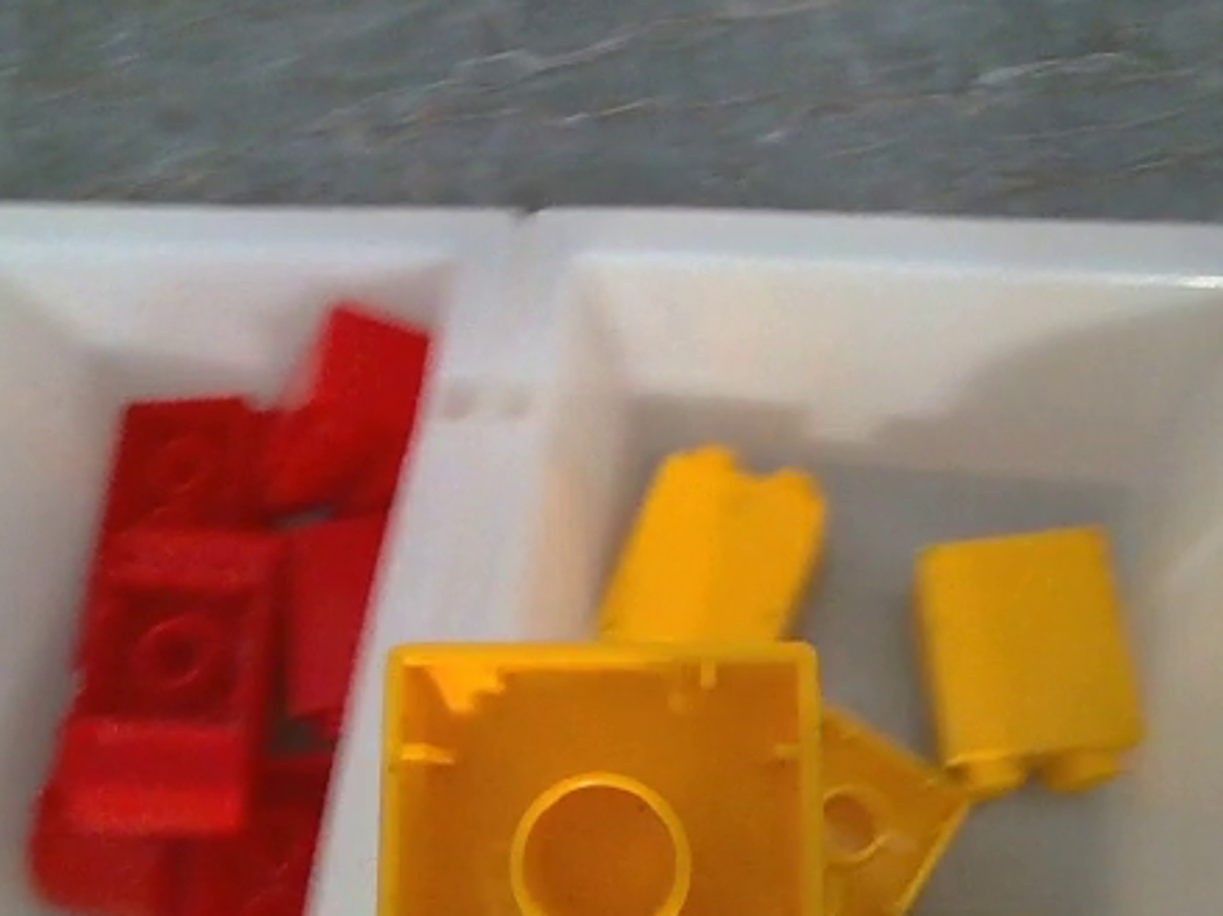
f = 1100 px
Suppose a robot labels objects in order along a horizontal pass, and the yellow plastic toy brick located at 1020,615 gets an earlier label than the yellow lego located at 721,548. Did it start at the right or left? Answer: Right.
If the camera turned away from the yellow plastic toy brick located at 1020,615 by mistake, from which edge of the view would the yellow plastic toy brick located at 1020,615 leave, left or right? Answer: Right.
When a scanner sweeps this picture from top to bottom, does it reach the small curved yellow plastic brick located at 894,811 earlier than the yellow plastic toy brick located at 1020,615? Answer: No.
